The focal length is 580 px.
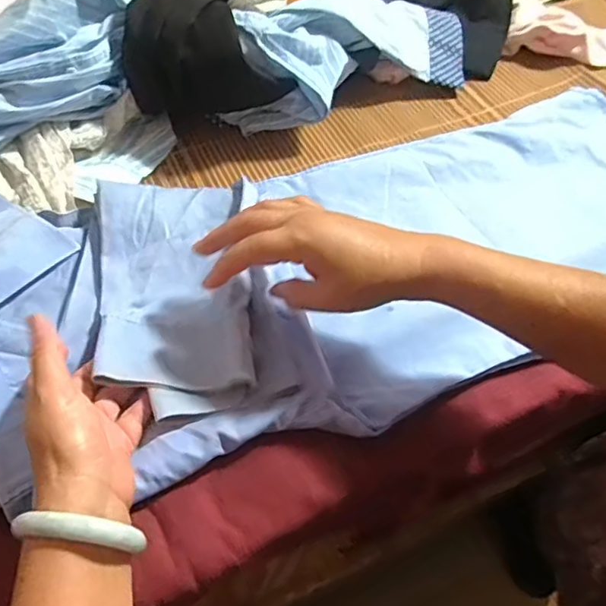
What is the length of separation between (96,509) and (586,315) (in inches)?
12.52

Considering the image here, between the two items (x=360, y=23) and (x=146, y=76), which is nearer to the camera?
(x=146, y=76)

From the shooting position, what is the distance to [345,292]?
1.331 ft

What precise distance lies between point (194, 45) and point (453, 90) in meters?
0.332

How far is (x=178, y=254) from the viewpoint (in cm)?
50.0

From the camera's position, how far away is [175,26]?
533mm

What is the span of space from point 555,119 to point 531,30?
0.462 ft

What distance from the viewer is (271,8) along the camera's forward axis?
57.5cm

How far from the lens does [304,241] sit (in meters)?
0.391

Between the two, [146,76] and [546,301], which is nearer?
[546,301]

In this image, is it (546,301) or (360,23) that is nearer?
(546,301)

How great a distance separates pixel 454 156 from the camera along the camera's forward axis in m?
0.632

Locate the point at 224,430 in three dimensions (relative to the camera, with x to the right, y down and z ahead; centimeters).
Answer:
(-5.8, 9.3, 42.7)

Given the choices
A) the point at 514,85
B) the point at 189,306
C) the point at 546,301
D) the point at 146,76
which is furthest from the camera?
the point at 514,85

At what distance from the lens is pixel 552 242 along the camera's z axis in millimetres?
573

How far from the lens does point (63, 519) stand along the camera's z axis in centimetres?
31.0

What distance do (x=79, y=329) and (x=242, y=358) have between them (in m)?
0.140

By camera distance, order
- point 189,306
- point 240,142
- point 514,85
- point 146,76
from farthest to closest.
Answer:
point 514,85 > point 240,142 > point 146,76 > point 189,306

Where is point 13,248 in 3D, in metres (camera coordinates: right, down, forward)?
(-0.249, -0.047, 0.487)

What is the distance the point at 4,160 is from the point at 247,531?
0.411 metres

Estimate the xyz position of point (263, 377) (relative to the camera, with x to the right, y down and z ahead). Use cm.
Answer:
(-3.1, 5.7, 44.9)

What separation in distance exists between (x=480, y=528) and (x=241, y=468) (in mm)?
515

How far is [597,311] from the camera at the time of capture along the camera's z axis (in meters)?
0.373
